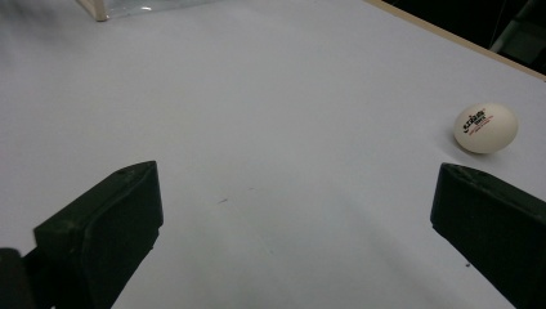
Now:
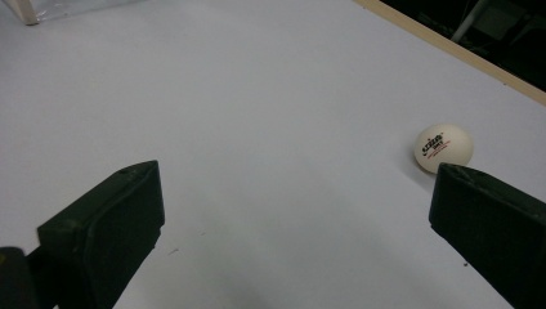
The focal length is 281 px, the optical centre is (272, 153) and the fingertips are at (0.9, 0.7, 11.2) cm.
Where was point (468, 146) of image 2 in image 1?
[512, 121]
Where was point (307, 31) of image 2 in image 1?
[342, 33]
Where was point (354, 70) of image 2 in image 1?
[389, 64]
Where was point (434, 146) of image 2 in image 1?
[476, 122]
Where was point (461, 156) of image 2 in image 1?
[505, 131]
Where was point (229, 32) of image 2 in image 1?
[271, 31]
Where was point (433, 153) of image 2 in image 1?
[475, 129]
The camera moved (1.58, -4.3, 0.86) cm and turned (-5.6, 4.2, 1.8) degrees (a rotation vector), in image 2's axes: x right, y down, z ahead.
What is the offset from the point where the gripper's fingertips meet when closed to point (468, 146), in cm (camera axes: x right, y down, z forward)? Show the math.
In image 1: (512, 121)
Lens distortion: small
With the camera's turn undone = (512, 121) rotated by (5.6, -4.2, -1.8) degrees = (481, 88)
Parallax in y = 88 - 146 = -58 px
Pixels from centre = 88 - 153 = -65 px
Depth = (focal length * move down - pixels from centre * move ahead) / parallax = (281 * (-4.3) - (-65) * 0.86) / (-58) = (-1208.3 - (-55.9)) / (-58) = -1152.4 / (-58) = 19.9 cm
Right of the camera = (x - centre x) * depth / focal length = (468 - 272) * 19.9 / 281 = 13.9 cm
Down from the camera = (y - centre y) * depth / focal length = (146 - 153) * 19.9 / 281 = -0.5 cm
Offset = (right, down, depth) - fingertips = (13.9, -0.5, 19.9) - (0.9, 0.7, 11.2) = (13.0, -1.2, 8.7) cm
Would closing now pinch that exact spot? no
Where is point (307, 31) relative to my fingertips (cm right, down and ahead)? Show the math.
In image 1: (342, 33)
Lens distortion: small
With the camera's turn undone = (342, 33) rotated by (5.6, -4.2, -1.8) degrees = (319, -1)
Parallax in y = -1 - 31 = -32 px
Pixels from centre = -1 - 153 = -154 px
Depth = (focal length * move down - pixels from centre * move ahead) / parallax = (281 * (-4.3) - (-154) * 0.86) / (-32) = (-1208.3 - (-132.44)) / (-32) = -1075.86 / (-32) = 33.6 cm
Right of the camera = (x - centre x) * depth / focal length = (307 - 272) * 33.6 / 281 = 4.2 cm
Down from the camera = (y - centre y) * depth / focal length = (31 - 153) * 33.6 / 281 = -14.6 cm
Offset = (right, down, depth) - fingertips = (4.2, -14.6, 33.6) - (0.9, 0.7, 11.2) = (3.3, -15.3, 22.4) cm
Would closing now pinch that exact spot? no
